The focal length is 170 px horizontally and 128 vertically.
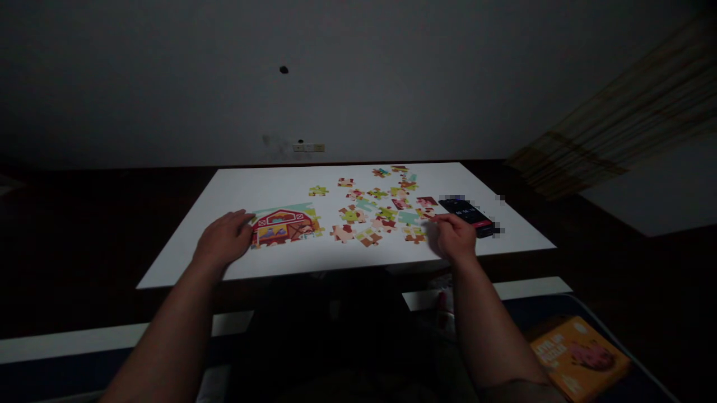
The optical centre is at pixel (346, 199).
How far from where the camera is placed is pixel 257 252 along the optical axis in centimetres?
37.5

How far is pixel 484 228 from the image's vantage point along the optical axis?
1.434ft

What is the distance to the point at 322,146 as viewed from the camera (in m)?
1.380

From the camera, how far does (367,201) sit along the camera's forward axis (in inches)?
19.61

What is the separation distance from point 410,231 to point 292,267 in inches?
11.45

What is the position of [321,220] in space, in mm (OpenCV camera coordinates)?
(-65, 72, 444)

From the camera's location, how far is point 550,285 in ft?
2.067

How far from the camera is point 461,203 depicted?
1.645 ft

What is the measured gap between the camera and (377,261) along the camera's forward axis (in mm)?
368

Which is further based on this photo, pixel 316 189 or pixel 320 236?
pixel 316 189

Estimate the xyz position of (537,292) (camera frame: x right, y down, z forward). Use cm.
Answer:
(66.7, 43.2, 60.4)

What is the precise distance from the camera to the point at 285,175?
627 mm

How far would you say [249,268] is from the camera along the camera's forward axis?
1.127ft

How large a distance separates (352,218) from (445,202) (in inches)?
11.14

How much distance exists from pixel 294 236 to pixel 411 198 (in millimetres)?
354

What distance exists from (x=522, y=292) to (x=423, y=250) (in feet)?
1.839

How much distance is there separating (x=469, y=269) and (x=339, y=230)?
10.82 inches

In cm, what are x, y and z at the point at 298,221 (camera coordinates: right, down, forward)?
(-12.3, 7.5, 43.9)

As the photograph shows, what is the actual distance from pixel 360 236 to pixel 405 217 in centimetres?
14.1
